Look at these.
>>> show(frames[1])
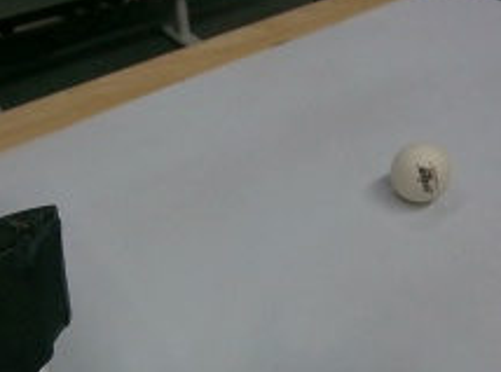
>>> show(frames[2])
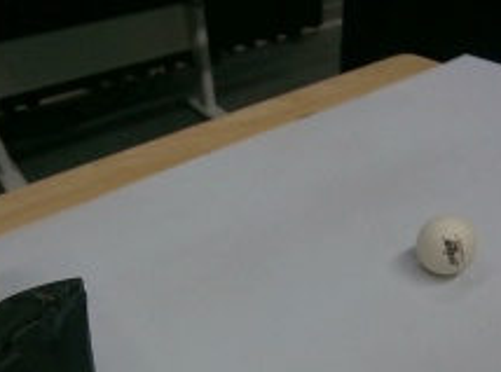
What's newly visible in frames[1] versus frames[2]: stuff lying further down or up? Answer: down
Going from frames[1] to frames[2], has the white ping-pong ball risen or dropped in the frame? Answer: dropped
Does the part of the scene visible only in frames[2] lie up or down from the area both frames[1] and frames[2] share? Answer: up
